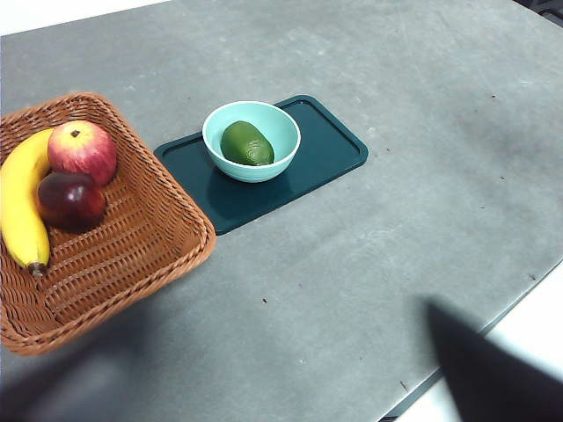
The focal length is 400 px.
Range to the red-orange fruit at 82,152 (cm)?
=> 42.9 cm
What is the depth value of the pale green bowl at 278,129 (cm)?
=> 52.8 cm
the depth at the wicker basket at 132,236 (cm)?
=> 44.5 cm
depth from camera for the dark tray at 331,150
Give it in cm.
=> 57.0 cm
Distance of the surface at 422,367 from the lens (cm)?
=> 39.8 cm
